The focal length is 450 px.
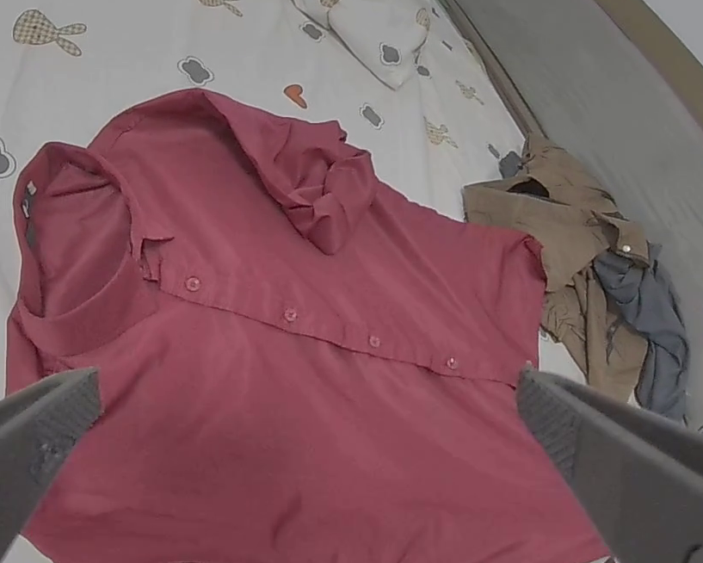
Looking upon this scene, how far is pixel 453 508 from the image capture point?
0.410m

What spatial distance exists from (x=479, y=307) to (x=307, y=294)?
0.807ft

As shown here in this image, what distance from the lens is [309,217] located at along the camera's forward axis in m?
0.441

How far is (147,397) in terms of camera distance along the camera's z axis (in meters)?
0.306

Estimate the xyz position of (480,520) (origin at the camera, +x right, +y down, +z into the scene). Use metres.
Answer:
(0.124, 0.231, 0.418)

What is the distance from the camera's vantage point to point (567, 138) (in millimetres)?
985

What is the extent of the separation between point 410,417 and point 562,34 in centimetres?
101.5

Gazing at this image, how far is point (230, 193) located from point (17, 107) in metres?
0.219

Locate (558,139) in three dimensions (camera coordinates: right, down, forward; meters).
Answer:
(0.511, -0.318, 1.004)

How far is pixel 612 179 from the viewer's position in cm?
90.7

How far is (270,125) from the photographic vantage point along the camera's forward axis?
0.435 meters

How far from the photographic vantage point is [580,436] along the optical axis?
82 millimetres

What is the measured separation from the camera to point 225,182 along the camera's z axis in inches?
16.21

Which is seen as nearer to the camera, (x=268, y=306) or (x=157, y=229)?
(x=157, y=229)

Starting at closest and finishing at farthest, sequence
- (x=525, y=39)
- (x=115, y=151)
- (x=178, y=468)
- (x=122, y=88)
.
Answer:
(x=178, y=468) → (x=115, y=151) → (x=122, y=88) → (x=525, y=39)

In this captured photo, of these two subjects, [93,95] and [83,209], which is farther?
[93,95]

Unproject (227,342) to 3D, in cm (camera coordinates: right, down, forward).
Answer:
(-9.9, 5.2, 36.2)

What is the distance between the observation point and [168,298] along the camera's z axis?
349 mm

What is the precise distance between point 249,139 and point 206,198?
0.071 m

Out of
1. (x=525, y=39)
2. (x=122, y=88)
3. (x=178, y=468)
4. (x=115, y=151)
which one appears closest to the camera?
(x=178, y=468)

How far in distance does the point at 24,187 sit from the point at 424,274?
1.413ft

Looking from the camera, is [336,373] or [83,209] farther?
[336,373]

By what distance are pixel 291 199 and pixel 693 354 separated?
80.3 centimetres
